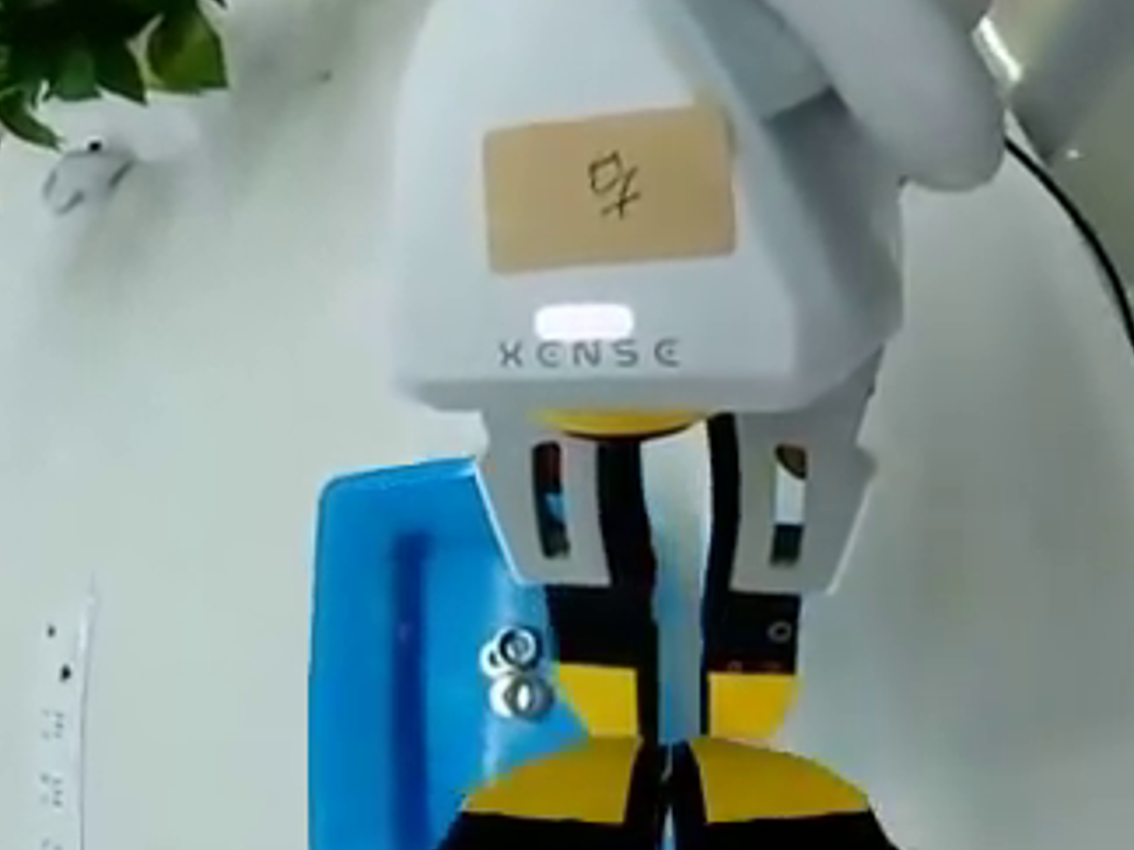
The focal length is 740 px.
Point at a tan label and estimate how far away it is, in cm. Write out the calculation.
Pixel: (624, 183)
Edge pixels: (488, 198), (729, 177)
Span in the image = √((729 - 488)² + (198 - 177)²) = 242 px
True span ≈ 2.5 cm
Distance = focal length · true span / span in the image = 740 · 2.5 / 242 = 7.6 cm
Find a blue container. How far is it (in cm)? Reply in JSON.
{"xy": [414, 585], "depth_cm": 30.3}
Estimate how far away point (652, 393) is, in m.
0.08
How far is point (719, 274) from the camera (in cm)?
7.3
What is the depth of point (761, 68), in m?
0.07
